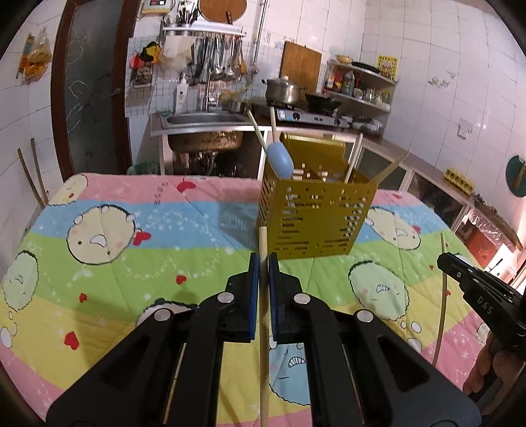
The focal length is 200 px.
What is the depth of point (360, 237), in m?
0.355
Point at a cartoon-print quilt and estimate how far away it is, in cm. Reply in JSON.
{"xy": [115, 248], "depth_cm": 24.2}
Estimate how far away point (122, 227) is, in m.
0.279
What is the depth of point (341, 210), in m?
0.262
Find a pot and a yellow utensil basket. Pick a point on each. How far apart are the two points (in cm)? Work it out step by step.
Pot: pixel (280, 91), depth: about 118.4 cm
Yellow utensil basket: pixel (315, 215), depth: about 25.8 cm
Offset in the image plane: about 79.3 cm
Depth offset = 118.4 - 25.8 = 92.6 cm
Distance = sqrt(offset in the image plane^2 + depth offset^2) = sqrt(79.3^2 + 92.6^2) = 121.9 cm
